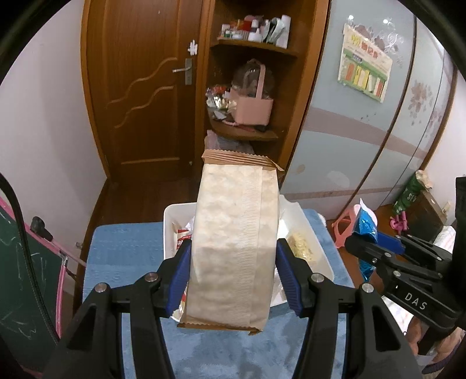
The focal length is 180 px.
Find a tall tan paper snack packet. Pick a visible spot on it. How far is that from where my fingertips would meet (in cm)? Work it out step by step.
Where the fingertips would meet: pixel (231, 244), depth ~ 13.1 cm
Tall tan paper snack packet: pixel (233, 233), depth ~ 10.7 cm
Forward = object depth - fingertip depth = 10.7 - 13.1 = -2.4 cm
Right of the fingertips ~ 0.1 cm
Down from the fingertips ~ -1.3 cm
Distance = sqrt(forward**2 + right**2 + down**2) = sqrt((-2.4)**2 + 0.1**2 + (-1.3)**2) = 2.7 cm
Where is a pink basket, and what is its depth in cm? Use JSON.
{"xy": [253, 108], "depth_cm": 76.2}
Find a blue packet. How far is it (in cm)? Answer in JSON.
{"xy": [365, 224], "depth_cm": 13.0}
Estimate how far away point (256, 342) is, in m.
0.26
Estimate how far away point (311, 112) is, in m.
0.66
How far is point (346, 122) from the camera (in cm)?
70.6
